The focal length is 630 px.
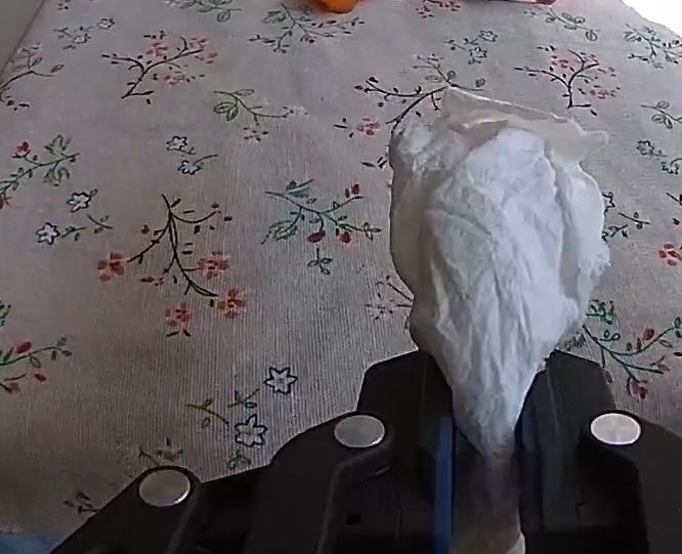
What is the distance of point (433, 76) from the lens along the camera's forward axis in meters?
0.27

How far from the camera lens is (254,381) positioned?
17.9 centimetres

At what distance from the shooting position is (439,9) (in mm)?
308

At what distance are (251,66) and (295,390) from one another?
6.18 inches

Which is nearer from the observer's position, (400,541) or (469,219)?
(400,541)

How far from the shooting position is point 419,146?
108mm

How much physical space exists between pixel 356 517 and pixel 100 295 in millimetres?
144

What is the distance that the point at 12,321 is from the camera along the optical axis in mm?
184

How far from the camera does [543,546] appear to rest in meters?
0.07

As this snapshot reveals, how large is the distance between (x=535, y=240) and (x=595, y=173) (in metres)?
0.16

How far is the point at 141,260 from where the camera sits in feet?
0.67

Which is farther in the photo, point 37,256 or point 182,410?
point 37,256

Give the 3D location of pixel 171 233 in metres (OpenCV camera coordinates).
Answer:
(-0.058, -0.013, 0.211)

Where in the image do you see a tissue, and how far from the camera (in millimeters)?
(497, 241), 92 millimeters

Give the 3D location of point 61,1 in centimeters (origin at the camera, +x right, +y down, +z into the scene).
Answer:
(-15.7, -13.6, 29.4)

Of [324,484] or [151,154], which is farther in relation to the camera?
[151,154]

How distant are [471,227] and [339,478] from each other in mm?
42

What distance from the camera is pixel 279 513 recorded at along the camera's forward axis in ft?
0.23
